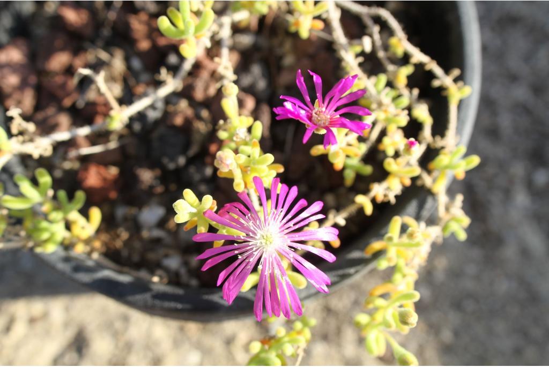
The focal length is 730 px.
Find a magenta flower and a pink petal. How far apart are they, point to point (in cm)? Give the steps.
Magenta flower: pixel (268, 247), depth ≈ 16.6 cm
Pink petal: pixel (260, 296), depth ≈ 15.6 cm
Difference across the image ≈ 1.0 cm
Depth difference = 16.6 - 15.6 = 1.0 cm
Total distance = sqrt(difference across the image^2 + depth difference^2) = sqrt(1.0^2 + 1.0^2) = 1.4 cm
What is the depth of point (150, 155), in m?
0.242
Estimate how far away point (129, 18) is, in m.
0.243
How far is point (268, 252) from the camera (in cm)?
16.6
